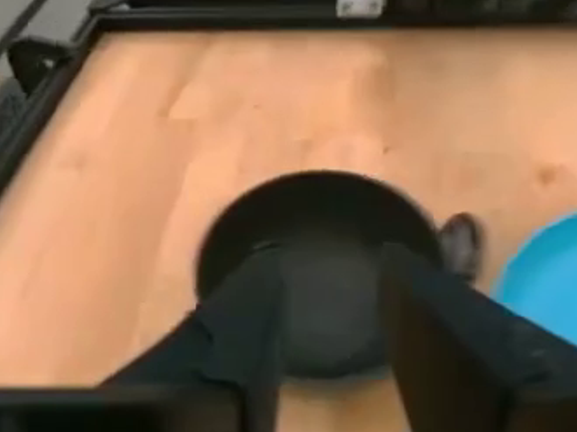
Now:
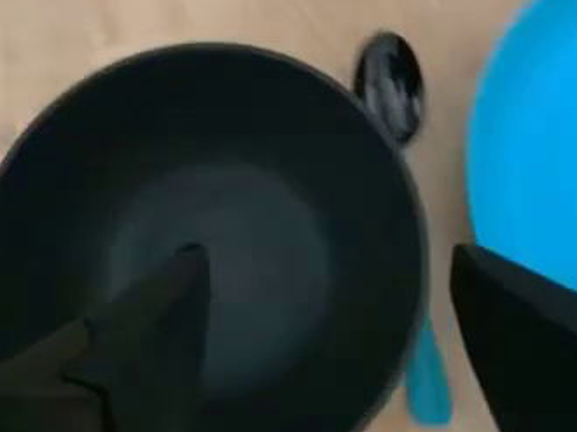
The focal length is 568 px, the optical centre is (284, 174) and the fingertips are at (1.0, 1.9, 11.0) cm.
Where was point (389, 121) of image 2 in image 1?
[455, 258]
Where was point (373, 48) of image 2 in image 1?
[459, 219]
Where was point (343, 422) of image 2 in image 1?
[353, 368]
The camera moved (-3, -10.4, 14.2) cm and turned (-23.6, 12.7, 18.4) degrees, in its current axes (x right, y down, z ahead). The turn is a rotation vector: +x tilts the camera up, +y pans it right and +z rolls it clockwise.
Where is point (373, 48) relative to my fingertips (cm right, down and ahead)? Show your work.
In image 1: (459, 219)
Lens distortion: small
Without the rotation = (459, 219) rotated by (23.6, -12.7, -18.4) degrees = (302, -56)
Parallax in y = -56 - 48 = -104 px
Pixels from centre = -56 - 174 = -230 px
Depth = (focal length * move down - pixels from centre * move ahead) / parallax = (568 * (-10.4) - (-230) * 14.2) / (-104) = (-5907.2 - (-3266)) / (-104) = -2641.2 / (-104) = 25.4 cm
Right of the camera = (x - centre x) * depth / focal length = (373 - 284) * 25.4 / 568 = 4.0 cm
Down from the camera = (y - centre y) * depth / focal length = (48 - 174) * 25.4 / 568 = -5.6 cm
Offset = (right, down, depth) - fingertips = (4.0, -5.6, 25.4) - (1.0, 1.9, 11.0) = (3.0, -7.5, 14.4) cm
Would closing now pinch that exact spot? no
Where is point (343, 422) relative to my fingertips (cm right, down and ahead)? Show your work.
In image 1: (353, 368)
Lens distortion: small
Without the rotation = (353, 368) rotated by (23.6, -12.7, -18.4) degrees = (245, 119)
Parallax in y = 119 - 422 = -303 px
Pixels from centre = 119 - 174 = -55 px
Depth = (focal length * move down - pixels from centre * move ahead) / parallax = (568 * (-10.4) - (-55) * 14.2) / (-303) = (-5907.2 - (-781)) / (-303) = -5126.2 / (-303) = 16.9 cm
Right of the camera = (x - centre x) * depth / focal length = (343 - 284) * 16.9 / 568 = 1.8 cm
Down from the camera = (y - centre y) * depth / focal length = (422 - 174) * 16.9 / 568 = 7.4 cm
Offset = (right, down, depth) - fingertips = (1.8, 7.4, 16.9) - (1.0, 1.9, 11.0) = (0.8, 5.5, 5.9) cm
Would closing now pinch that exact spot? no
